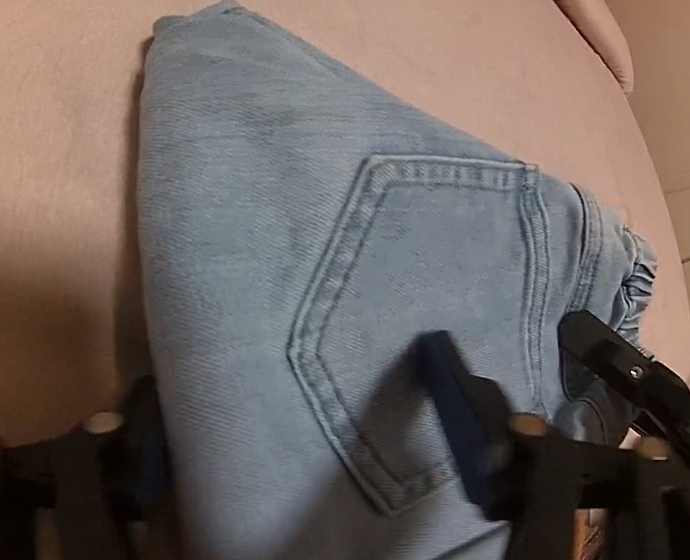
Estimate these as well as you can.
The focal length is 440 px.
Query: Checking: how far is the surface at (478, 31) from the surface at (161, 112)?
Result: about 295 millimetres
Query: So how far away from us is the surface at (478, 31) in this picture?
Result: about 300 millimetres
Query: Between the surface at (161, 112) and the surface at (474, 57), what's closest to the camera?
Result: the surface at (161, 112)
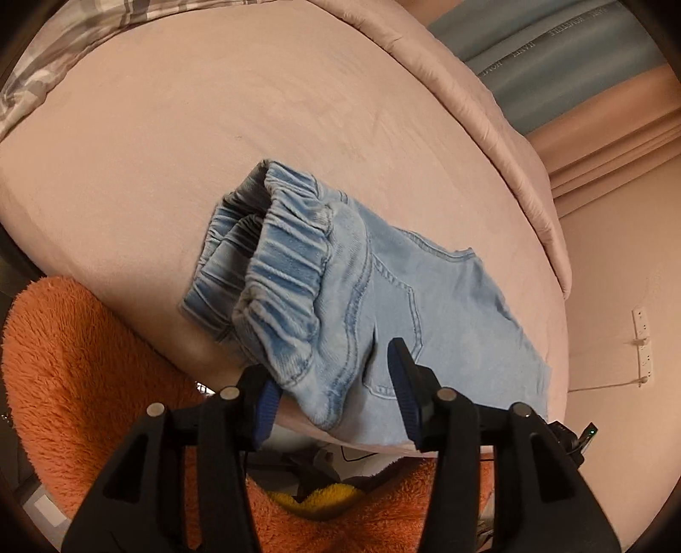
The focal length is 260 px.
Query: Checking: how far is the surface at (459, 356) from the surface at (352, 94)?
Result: about 372 millimetres
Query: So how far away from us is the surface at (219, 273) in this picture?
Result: about 136 millimetres
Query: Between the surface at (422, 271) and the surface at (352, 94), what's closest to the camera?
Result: the surface at (422, 271)
